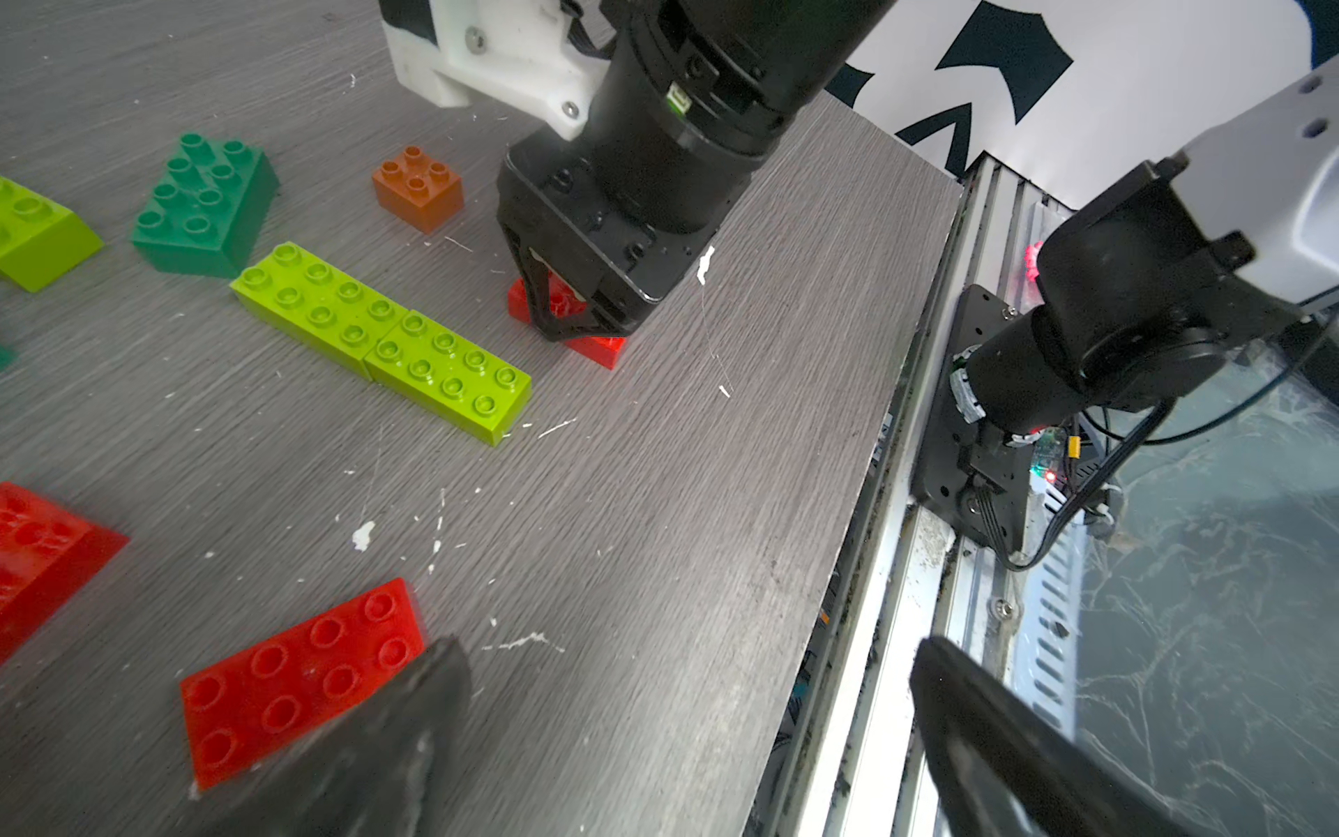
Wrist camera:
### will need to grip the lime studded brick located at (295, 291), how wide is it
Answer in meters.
0.034 meters

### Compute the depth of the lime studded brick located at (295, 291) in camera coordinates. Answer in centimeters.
20.6 centimeters

